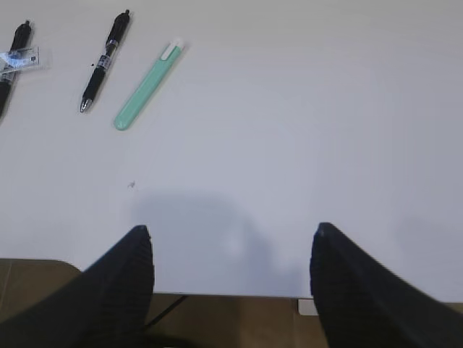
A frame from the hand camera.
the mint-green pen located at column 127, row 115 forward distance from tips along the gripper's pointing direction: 10.2 in
end effector lateral offset to the mint-green pen: 3.9 in left
